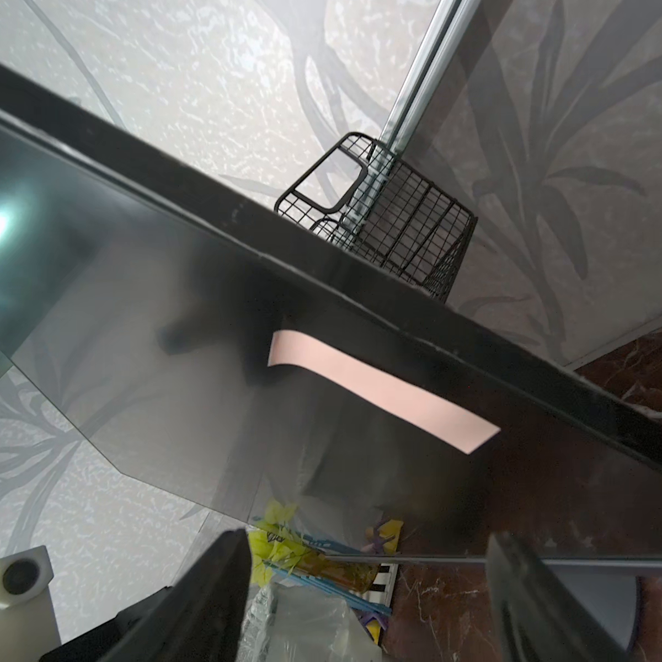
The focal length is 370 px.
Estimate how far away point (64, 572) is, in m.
0.727
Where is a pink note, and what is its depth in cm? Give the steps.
Position in the image: (449, 421)
Opposite edges: (272, 343), (488, 439)
Size in the image = √((488 − 272)² + (439 − 343)²) = 236 px
True size ≈ 7.9 cm
Distance from the camera = focal length × true size ÷ size in the image = 370 × 7.9 ÷ 236 = 12.4 cm
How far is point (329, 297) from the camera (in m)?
0.095
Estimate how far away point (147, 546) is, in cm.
79.1
